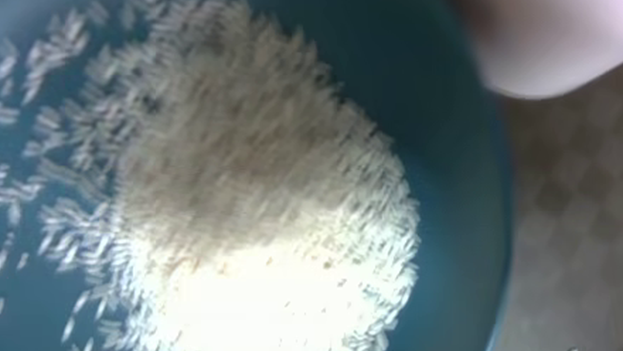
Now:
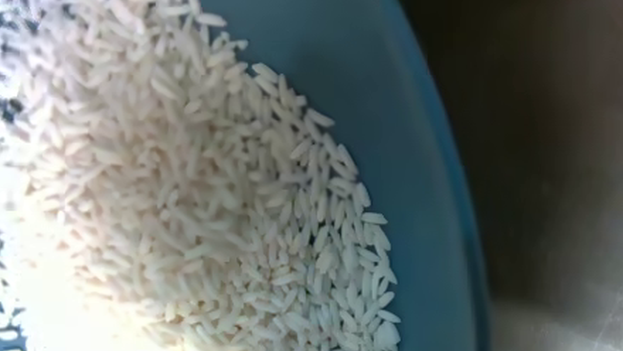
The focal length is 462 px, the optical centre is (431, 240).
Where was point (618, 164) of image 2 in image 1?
[529, 201]
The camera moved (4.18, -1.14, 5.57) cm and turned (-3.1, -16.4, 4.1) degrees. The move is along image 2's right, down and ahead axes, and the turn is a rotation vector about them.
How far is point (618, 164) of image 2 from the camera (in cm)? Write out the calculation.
In image 1: (529, 201)
Lens distortion: small
Without the rotation = (529, 201) rotated by (3.1, 16.4, -4.1) degrees = (677, 157)
Disparity in x = 677 - 618 = 59 px
Pixels from centre = 677 - 431 = 246 px
Depth = (focal length · move right - pixels from centre · move ahead) / disparity = (462 · 4.18 - 246 · 5.57) / 59 = (1931.16 - 1370.22) / 59 = 560.94 / 59 = 9.5 cm
